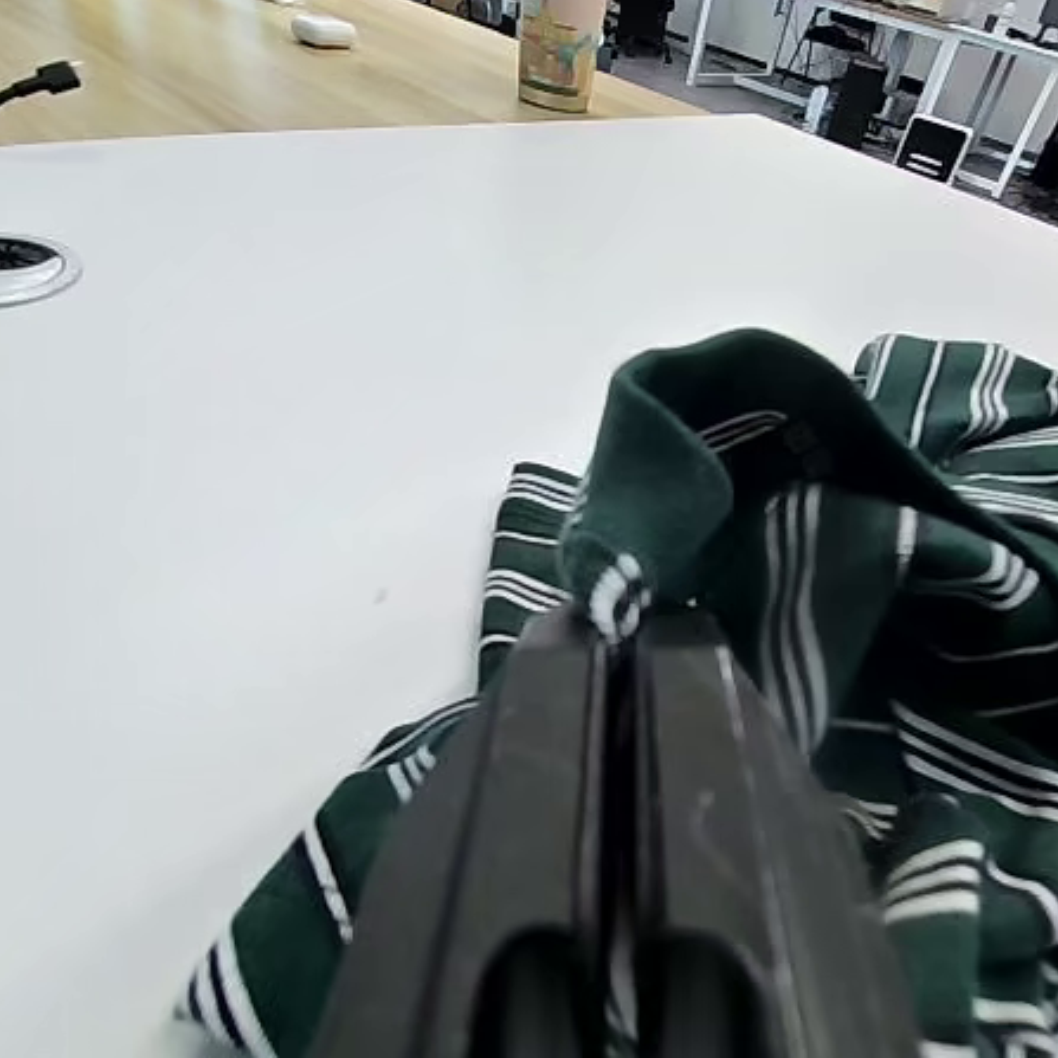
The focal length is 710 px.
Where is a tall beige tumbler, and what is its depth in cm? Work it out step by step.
Position in the image: (569, 50)
Opposite edges: (522, 15), (603, 16)
Size in pixels = sqrt((603 - 522)^2 + (16 - 15)^2) = 81 px
True size ≈ 6.4 cm
Depth = focal length * true size / size in pixels = 710 * 6.4 / 81 = 56.1 cm
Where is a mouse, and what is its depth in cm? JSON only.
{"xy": [323, 29], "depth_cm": 56.0}
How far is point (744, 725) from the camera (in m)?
0.068
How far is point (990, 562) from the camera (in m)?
0.126
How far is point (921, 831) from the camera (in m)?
0.130
